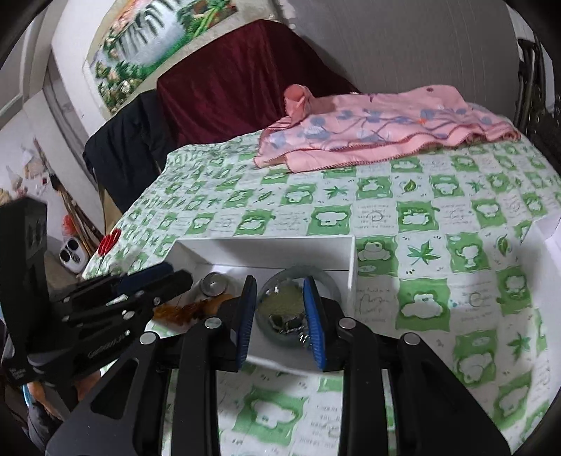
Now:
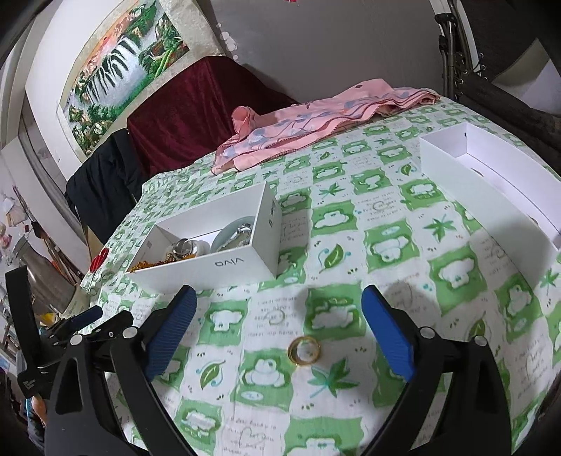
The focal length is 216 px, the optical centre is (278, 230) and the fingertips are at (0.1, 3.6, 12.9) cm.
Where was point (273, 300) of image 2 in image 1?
[337, 409]
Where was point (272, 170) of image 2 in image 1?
[339, 187]
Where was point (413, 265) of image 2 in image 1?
[487, 390]
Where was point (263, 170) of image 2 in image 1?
[327, 182]
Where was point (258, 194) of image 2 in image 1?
[346, 250]
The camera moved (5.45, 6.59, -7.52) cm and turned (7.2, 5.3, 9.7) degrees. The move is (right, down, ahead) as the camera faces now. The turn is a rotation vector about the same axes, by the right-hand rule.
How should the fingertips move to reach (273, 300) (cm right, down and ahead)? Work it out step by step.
Same point in image 1: (337, 409)
Lens distortion: too large to triangulate
Depth: about 16.5 cm
Right of the camera: about -0.4 cm
Down from the camera: about 5.6 cm
From the fingertips = (right, down, depth) - fingertips = (-0.4, 5.6, 16.5) - (0.1, 3.6, 12.9) = (-0.5, 2.0, 3.6) cm
Between the fingers? no
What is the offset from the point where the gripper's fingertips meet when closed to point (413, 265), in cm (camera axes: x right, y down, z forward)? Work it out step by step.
Same point in image 1: (487, 390)
Lens distortion: too large to triangulate
Depth: about 13.4 cm
Right of the camera: about 9.8 cm
Down from the camera: about 2.6 cm
From the fingertips = (right, down, depth) - fingertips = (9.8, 2.6, 13.4) - (0.1, 3.6, 12.9) = (9.7, -1.0, 0.5) cm
Between the fingers? no
